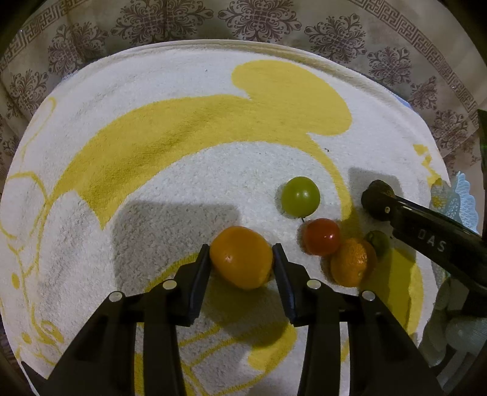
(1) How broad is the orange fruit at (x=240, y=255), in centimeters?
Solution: 3.8 cm
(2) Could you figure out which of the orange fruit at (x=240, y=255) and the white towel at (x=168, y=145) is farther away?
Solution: the white towel
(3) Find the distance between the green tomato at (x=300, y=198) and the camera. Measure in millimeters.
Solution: 123 mm
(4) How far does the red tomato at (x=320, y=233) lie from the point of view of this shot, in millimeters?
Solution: 120 mm
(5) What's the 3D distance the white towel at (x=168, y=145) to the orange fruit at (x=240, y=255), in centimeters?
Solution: 10.3 cm
